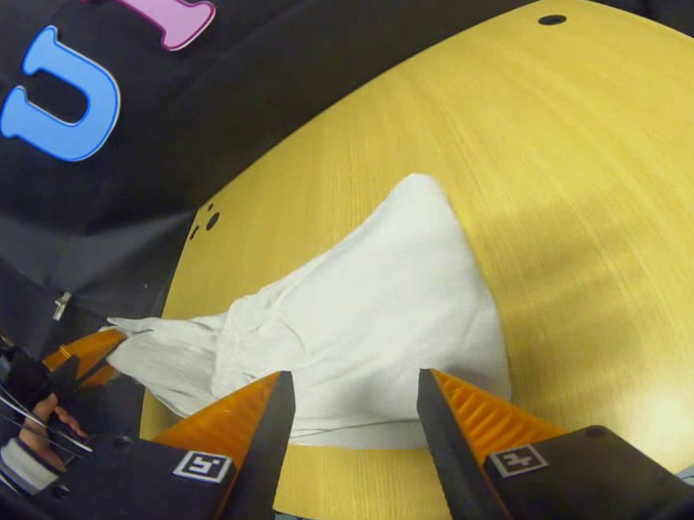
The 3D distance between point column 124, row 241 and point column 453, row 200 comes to 91.3 cm.
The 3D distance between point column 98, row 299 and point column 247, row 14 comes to 110.6 cm.
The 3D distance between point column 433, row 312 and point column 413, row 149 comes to 25.1 cm.
